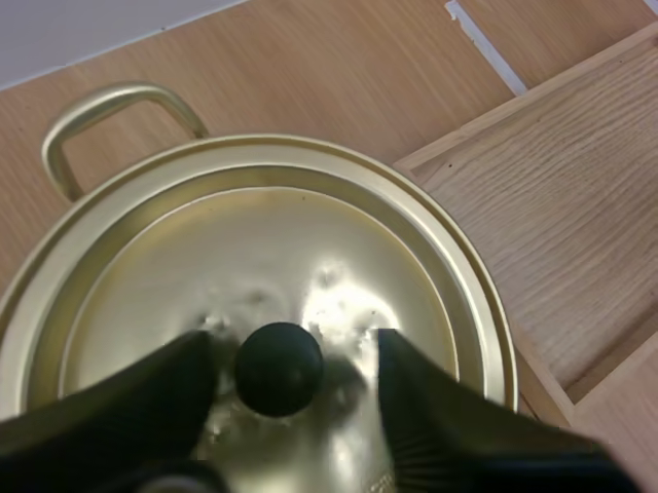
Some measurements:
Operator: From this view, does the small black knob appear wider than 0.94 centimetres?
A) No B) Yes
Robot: B
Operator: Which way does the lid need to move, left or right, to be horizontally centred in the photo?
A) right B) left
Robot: A
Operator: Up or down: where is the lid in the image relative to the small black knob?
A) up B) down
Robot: A
